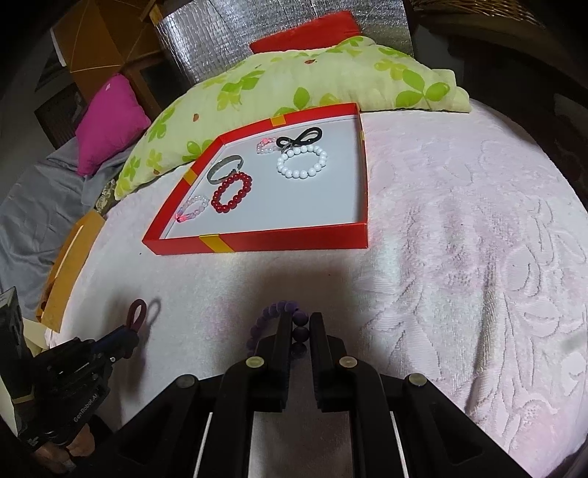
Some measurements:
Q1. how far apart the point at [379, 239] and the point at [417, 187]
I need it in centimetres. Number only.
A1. 8.4

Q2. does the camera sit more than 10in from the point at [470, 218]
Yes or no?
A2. no

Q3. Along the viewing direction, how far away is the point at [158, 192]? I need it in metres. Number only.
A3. 0.398

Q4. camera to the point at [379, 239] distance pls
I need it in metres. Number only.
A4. 0.179

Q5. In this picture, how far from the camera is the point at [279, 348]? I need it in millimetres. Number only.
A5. 90

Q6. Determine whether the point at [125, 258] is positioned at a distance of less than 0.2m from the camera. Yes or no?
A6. no

